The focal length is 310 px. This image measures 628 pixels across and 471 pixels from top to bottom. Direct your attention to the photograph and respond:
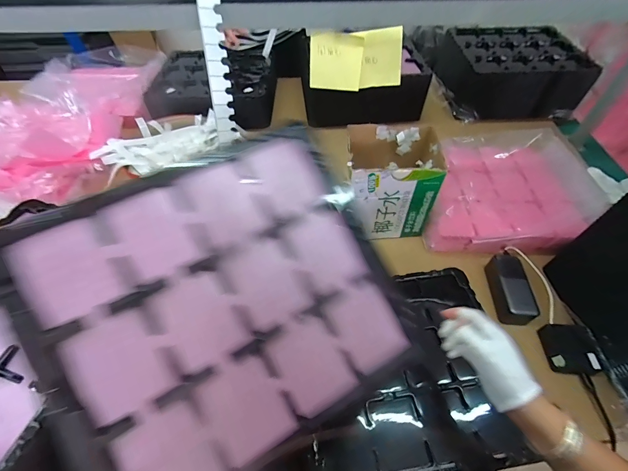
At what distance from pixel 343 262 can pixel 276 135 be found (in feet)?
0.602

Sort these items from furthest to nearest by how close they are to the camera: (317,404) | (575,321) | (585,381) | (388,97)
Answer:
(388,97)
(575,321)
(585,381)
(317,404)

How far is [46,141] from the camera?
0.749m

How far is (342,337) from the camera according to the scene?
0.370 metres

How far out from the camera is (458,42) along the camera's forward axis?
3.324ft

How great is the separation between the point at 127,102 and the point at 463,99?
1.079 meters

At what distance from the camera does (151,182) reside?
34.4cm

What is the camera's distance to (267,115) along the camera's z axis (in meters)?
1.002

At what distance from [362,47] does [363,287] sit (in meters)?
0.336

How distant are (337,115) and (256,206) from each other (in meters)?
0.779

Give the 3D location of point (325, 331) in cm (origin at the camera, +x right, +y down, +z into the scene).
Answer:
(1.4, 11.4, 36.7)

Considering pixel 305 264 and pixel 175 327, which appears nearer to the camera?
pixel 175 327

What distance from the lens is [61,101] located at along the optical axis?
3.007 feet

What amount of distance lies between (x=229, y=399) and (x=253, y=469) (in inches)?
9.31

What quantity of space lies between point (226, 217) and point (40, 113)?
36.62 inches

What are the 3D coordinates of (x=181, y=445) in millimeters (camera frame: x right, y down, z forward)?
(-130, 207, 303)

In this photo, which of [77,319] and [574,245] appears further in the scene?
[574,245]

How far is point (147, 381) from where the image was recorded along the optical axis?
308mm

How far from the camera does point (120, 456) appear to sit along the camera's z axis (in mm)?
290

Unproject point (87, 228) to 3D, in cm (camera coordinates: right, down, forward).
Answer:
(-23.4, -0.7, 31.7)

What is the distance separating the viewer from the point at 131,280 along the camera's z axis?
0.320 m

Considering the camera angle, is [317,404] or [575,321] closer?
[317,404]

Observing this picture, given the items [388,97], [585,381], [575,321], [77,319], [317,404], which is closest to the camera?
[77,319]
